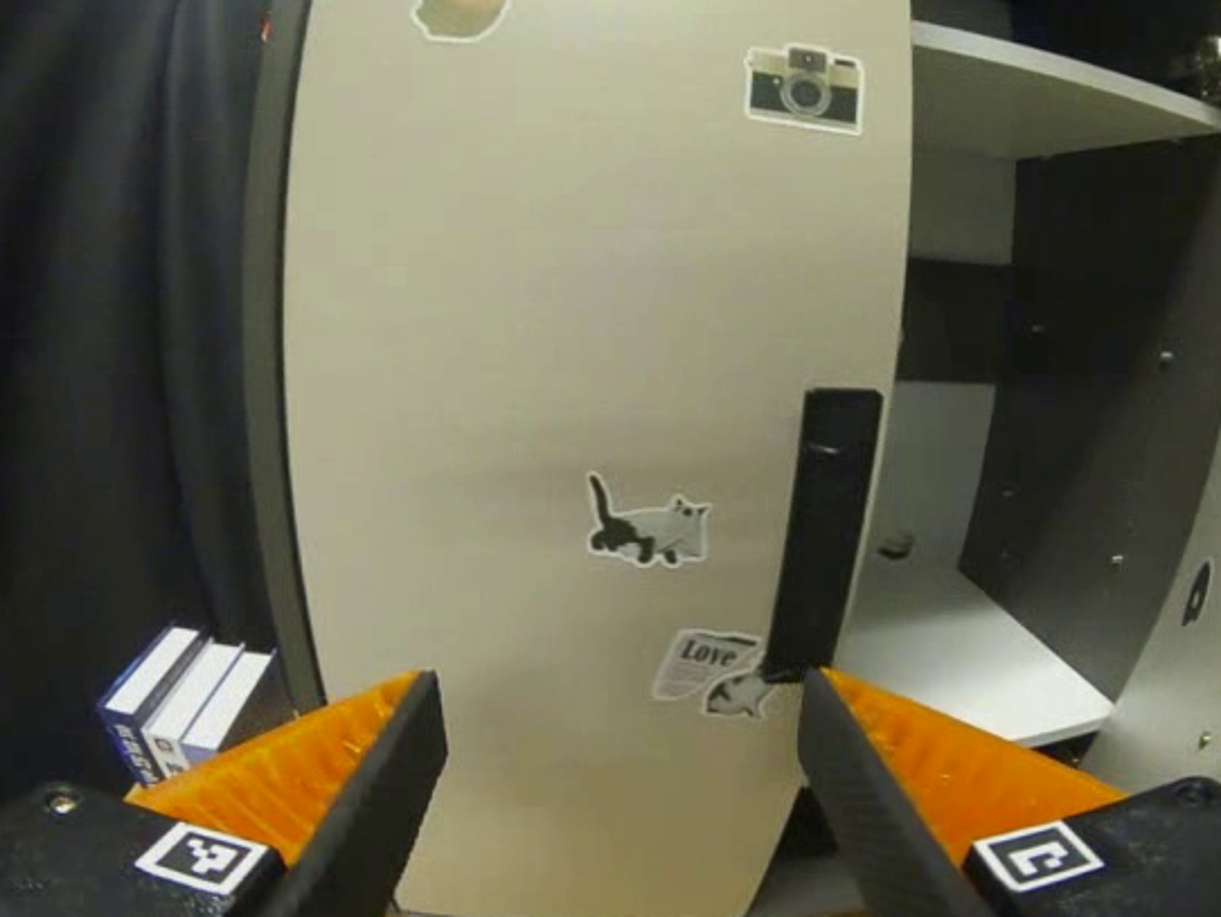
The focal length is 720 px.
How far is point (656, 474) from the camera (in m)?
0.285
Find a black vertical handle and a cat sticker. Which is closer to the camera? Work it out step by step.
Black vertical handle: at (839, 408), depth ≈ 24.9 cm
Cat sticker: at (649, 539), depth ≈ 29.1 cm
Depths: 24.9 < 29.1
Answer: black vertical handle
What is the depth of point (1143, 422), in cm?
40.3
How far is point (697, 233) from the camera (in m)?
0.269
